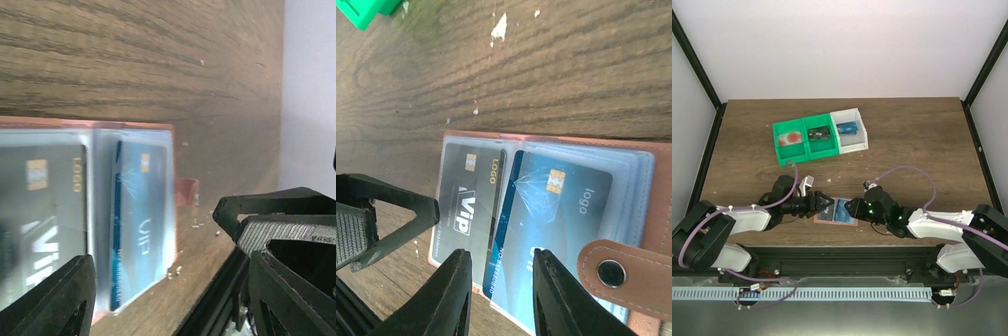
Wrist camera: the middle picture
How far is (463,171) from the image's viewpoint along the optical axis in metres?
0.18

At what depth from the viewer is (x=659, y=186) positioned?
0.11 m

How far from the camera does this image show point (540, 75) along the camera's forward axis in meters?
0.16

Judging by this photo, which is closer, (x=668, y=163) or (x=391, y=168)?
(x=668, y=163)

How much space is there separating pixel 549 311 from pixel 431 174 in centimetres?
17.5

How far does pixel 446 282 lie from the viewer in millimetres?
68

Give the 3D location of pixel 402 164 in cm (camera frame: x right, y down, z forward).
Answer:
(-10.0, -0.4, 26.5)

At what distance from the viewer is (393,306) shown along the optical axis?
25.6 centimetres

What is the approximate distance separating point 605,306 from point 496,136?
0.360 feet

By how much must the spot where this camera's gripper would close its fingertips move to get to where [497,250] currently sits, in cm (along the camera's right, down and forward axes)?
(-0.3, 1.2, 5.9)

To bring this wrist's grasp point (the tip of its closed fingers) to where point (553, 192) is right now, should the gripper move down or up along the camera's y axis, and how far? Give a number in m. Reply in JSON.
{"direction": "up", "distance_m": 0.022}

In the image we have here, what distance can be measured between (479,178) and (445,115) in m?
0.08

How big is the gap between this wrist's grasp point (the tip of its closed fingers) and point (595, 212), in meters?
0.05

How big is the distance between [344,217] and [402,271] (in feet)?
0.53

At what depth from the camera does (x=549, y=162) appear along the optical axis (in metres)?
0.14

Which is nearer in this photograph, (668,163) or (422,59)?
(668,163)

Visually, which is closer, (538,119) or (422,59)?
(538,119)

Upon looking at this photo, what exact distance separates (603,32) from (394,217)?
23.7 centimetres

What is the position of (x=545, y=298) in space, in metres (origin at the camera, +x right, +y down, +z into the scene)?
(0.012, 0.037, 0.076)

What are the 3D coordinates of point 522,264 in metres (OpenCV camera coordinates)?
(0.009, 0.050, 0.143)

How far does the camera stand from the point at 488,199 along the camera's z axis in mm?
167

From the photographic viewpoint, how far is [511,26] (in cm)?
18.0

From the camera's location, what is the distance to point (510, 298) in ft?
0.48

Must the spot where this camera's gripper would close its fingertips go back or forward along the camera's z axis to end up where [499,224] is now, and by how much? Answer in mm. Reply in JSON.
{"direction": "forward", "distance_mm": 60}

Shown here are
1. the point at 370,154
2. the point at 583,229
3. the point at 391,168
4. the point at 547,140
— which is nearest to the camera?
the point at 583,229

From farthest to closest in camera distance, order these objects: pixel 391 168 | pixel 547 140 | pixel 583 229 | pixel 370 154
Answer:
pixel 370 154, pixel 391 168, pixel 547 140, pixel 583 229

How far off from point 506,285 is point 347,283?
287mm
